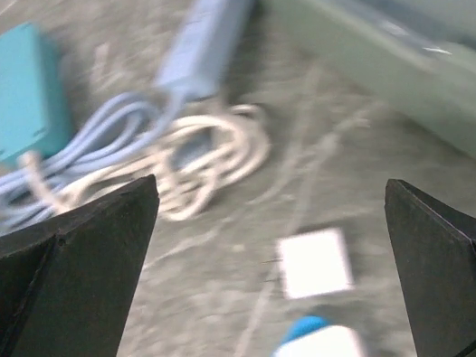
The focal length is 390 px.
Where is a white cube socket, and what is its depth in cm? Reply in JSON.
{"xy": [312, 255], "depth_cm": 26.5}
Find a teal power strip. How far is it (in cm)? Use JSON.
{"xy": [30, 121], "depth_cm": 32.0}
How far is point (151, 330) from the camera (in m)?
0.291
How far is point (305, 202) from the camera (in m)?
0.306
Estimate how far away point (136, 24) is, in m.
0.405
